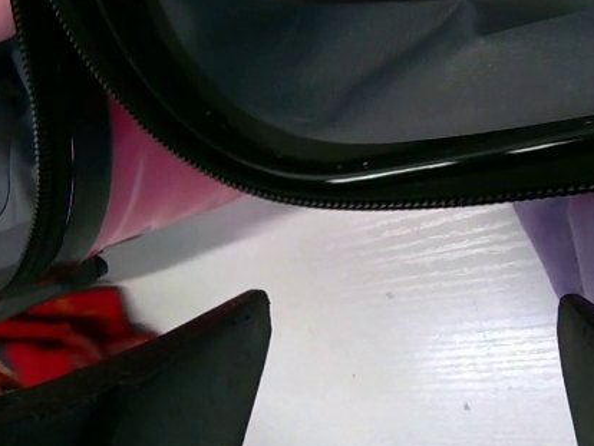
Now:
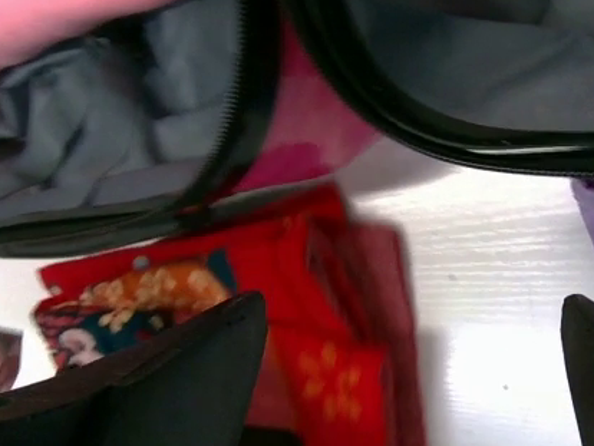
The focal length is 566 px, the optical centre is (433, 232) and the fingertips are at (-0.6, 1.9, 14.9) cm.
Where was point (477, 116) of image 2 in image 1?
[333, 132]
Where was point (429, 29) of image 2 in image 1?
[287, 25]
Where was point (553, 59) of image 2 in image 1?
[427, 41]
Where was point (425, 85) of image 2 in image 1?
[272, 99]
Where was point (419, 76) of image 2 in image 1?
[266, 89]
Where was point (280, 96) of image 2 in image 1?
[113, 138]
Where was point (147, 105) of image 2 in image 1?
[20, 150]
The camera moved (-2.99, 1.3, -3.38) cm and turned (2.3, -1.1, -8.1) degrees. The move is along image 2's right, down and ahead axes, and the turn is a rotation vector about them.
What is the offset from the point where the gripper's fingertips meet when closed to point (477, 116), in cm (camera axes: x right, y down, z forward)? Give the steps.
Match in image 1: (333, 132)
Lens distortion: small
Corrected for the turn = (333, 132) rotated by (-2.3, 1.1, 8.1) degrees = (358, 143)
Parallax in x = 358 − 477 = -119 px
Pixels from centre = 358 − 433 = -75 px
Depth = (focal length × move right − pixels from centre × move ahead) / parallax = (566 × (-2.99) − (-75) × (-3.38)) / (-119) = (-1692.34 − 253.5) / (-119) = -1945.84 / (-119) = 16.4 cm
Right of the camera = (x − centre x) × depth / focal length = (477 − 433) × 16.4 / 566 = 1.3 cm
Down from the camera = (y − centre y) × depth / focal length = (116 − 232) × 16.4 / 566 = -3.4 cm
From the fingertips = (right, down, depth) − fingertips = (1.3, -3.4, 16.4) − (-0.6, 1.9, 14.9) = (1.9, -5.3, 1.5) cm
If I closed now, would that point be between the fingertips? no
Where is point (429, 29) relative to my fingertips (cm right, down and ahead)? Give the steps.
Match in image 1: (287, 25)
Lens distortion: small
Corrected for the turn = (287, 25) rotated by (-2.3, 1.1, 8.1) degrees = (329, 34)
Parallax in x = 329 − 429 = -100 px
Pixels from centre = 329 − 433 = -104 px
Depth = (focal length × move right − pixels from centre × move ahead) / parallax = (566 × (-2.99) − (-104) × (-3.38)) / (-100) = (-1692.34 − 351.52) / (-100) = -2043.86 / (-100) = 20.4 cm
Right of the camera = (x − centre x) × depth / focal length = (429 − 433) × 20.4 / 566 = -0.1 cm
Down from the camera = (y − centre y) × depth / focal length = (29 − 232) × 20.4 / 566 = -7.3 cm
From the fingertips = (right, down, depth) − fingertips = (-0.1, -7.3, 20.4) − (-0.6, 1.9, 14.9) = (0.5, -9.2, 5.5) cm
If I closed now, would that point be between the fingertips? no
